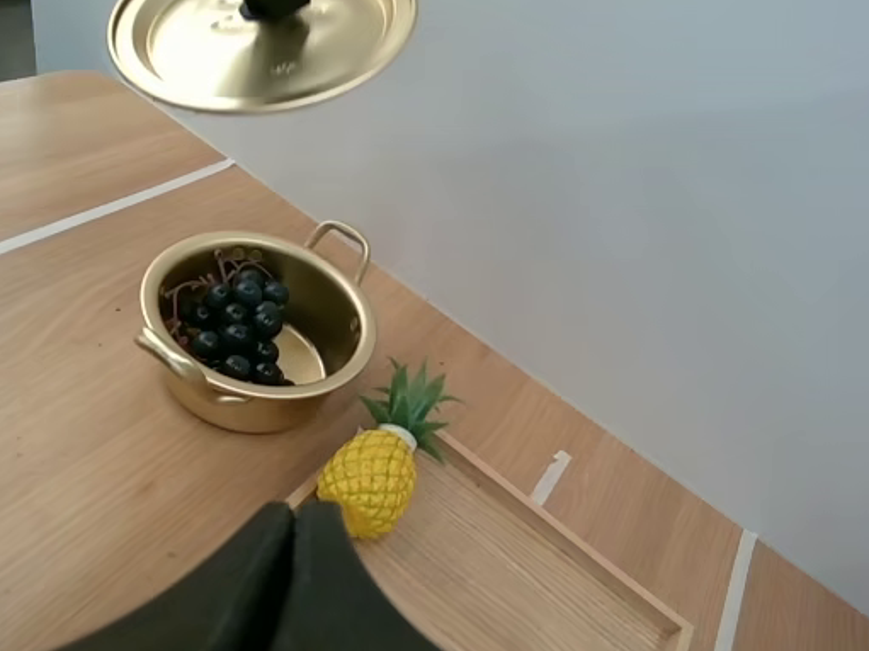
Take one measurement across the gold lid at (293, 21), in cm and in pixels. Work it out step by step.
True size ≈ 16.5 cm
Endpoints: (110, 40), (414, 9)
Size in the image = √((414 − 110)² + (40 − 9)²) = 306 px
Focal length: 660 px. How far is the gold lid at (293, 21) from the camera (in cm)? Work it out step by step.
Distance = focal length × true size ÷ size in the image = 660 × 16.5 ÷ 306 = 35.6 cm
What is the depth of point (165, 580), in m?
0.382
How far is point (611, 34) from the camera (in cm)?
44.5
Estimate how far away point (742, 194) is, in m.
0.445
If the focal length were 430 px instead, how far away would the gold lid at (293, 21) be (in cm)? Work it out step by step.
Distance = focal length × true size ÷ size in the image = 430 × 16.5 ÷ 306 = 23.2 cm
